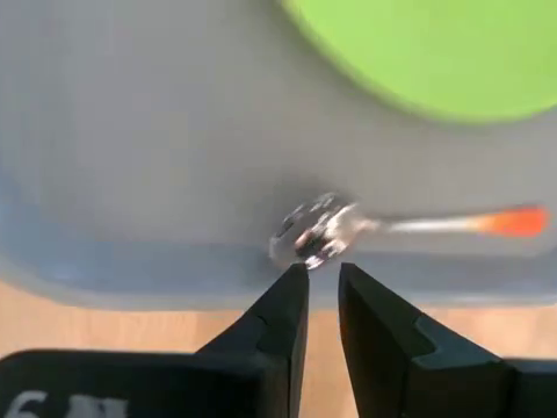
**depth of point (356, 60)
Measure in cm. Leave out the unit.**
14.1

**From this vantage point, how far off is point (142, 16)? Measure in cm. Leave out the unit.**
13.3

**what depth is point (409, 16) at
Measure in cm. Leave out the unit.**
14.6

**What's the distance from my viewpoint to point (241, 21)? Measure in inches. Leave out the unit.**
5.6

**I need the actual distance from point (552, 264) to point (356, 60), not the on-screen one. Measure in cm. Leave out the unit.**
19.1

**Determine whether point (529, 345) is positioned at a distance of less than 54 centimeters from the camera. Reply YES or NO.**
YES

